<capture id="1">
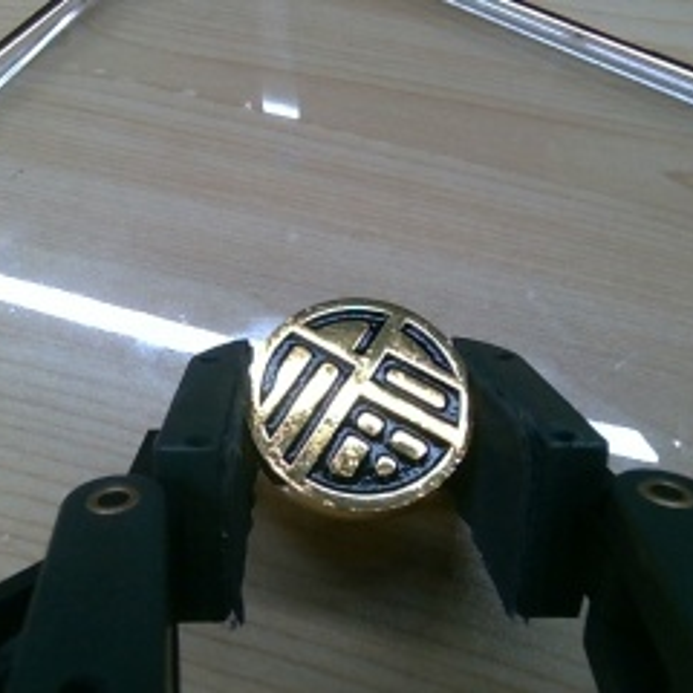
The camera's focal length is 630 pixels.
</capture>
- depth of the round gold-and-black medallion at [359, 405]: 8.6 cm
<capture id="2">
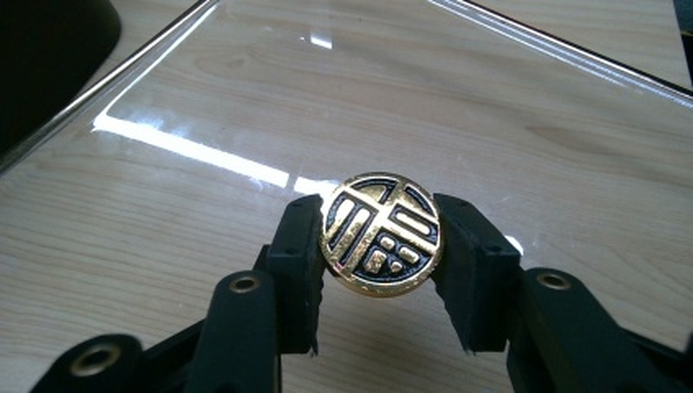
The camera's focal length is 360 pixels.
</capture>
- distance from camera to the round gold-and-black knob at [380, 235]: 8.5 cm
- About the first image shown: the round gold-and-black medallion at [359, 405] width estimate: 2.9 cm
